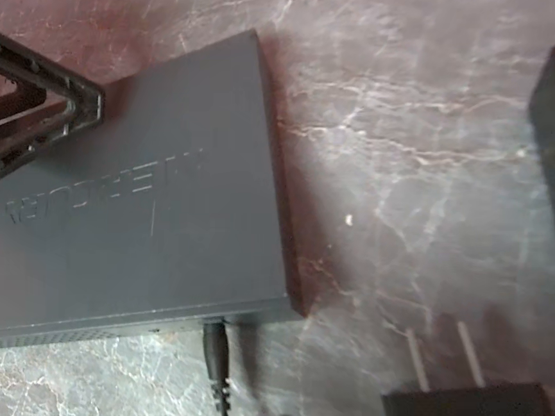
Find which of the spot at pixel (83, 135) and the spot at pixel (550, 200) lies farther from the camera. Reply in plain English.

That would be the spot at pixel (83, 135).

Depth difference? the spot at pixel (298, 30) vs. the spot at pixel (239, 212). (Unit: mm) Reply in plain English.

49 millimeters, approximately.

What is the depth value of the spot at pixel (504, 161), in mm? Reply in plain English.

Roughly 164 millimeters.

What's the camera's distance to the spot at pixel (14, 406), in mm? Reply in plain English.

The depth is 174 millimeters.

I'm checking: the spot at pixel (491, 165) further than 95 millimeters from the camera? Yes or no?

yes

